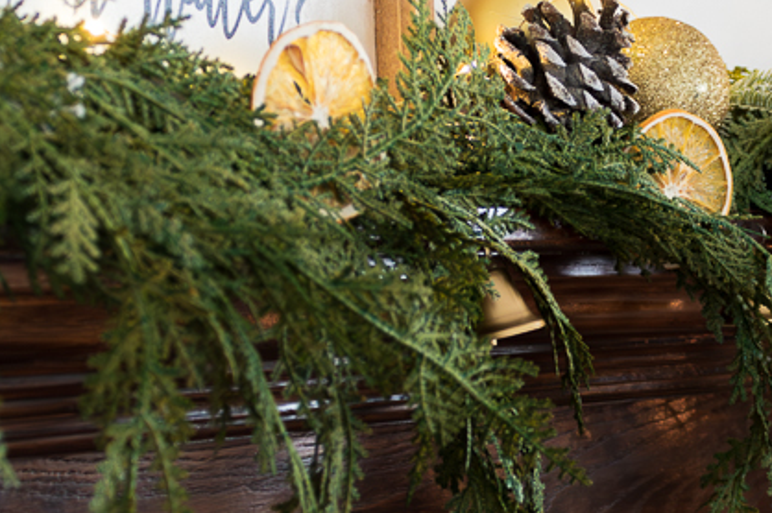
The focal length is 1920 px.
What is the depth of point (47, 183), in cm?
72.5
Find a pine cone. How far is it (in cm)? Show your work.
Pixel: (569, 63)
Edge pixels: (505, 78), (628, 43)
Apparent size = √((628 − 505)² + (78 − 43)²) = 128 px
Real size ≈ 6.7 cm
Depth = focal length × real size ÷ apparent size = 1920 × 6.7 ÷ 128 = 100.5 cm
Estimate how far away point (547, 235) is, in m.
0.934
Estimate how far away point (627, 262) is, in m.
0.968
